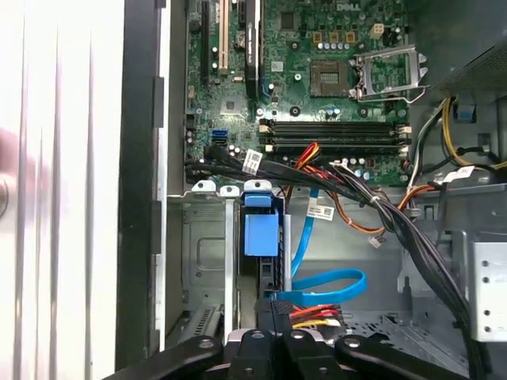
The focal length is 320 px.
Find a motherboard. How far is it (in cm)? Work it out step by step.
Pixel: (273, 77)
Opposite edges: (187, 93), (394, 93)
Span in the image = 394 - 187 = 207 px
Physical span ~ 22.3 cm
Depth = focal length * physical span / span in the image = 320 * 22.3 / 207 = 34.5 cm
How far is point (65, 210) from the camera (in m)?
0.359
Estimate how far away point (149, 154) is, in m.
0.185
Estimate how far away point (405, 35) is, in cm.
35.0
